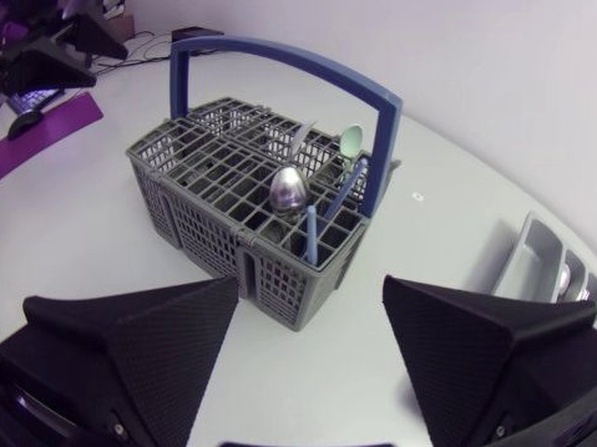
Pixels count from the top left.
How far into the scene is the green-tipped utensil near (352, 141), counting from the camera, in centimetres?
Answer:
25 centimetres.
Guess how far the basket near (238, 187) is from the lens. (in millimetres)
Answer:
211 millimetres.
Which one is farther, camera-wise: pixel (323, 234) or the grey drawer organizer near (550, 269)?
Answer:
The grey drawer organizer near (550, 269).
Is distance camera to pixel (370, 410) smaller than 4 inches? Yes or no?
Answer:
No.
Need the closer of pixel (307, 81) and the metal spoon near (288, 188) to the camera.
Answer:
The metal spoon near (288, 188).
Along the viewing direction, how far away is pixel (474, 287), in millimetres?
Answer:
310 millimetres.
